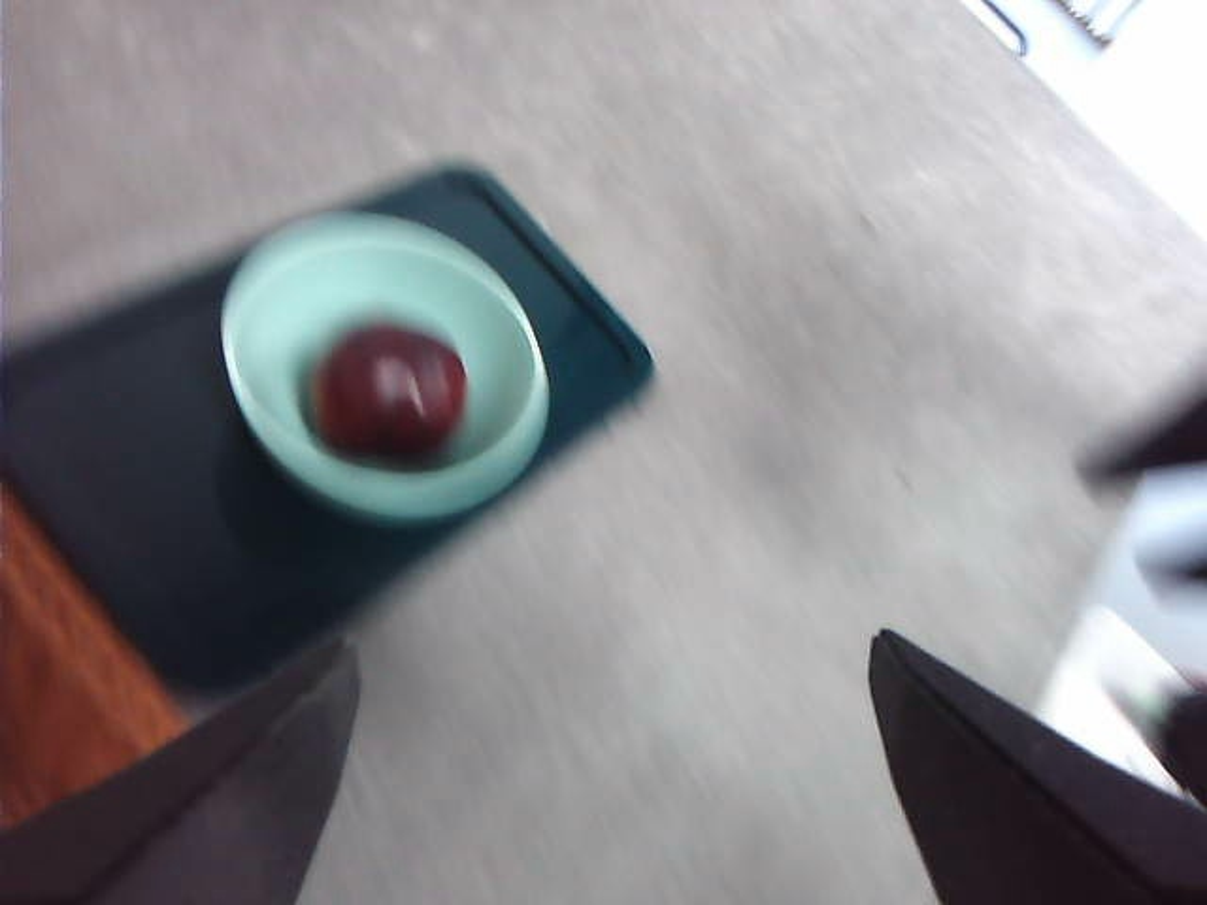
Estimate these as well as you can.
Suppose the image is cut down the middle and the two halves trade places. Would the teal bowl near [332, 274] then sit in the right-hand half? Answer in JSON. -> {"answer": "yes"}
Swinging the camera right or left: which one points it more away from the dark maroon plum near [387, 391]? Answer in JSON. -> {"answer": "right"}
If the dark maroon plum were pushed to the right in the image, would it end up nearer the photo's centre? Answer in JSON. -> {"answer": "yes"}
